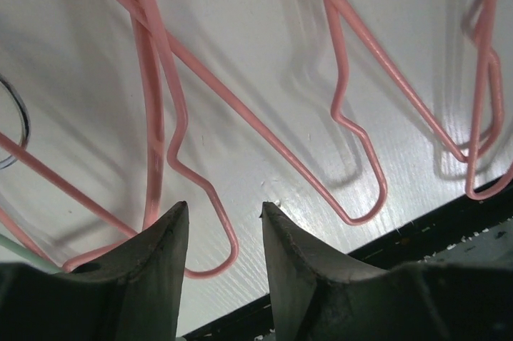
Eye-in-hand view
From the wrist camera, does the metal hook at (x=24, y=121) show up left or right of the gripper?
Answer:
Left
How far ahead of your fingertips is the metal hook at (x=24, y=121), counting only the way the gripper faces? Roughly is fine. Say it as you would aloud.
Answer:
Twenty-four millimetres
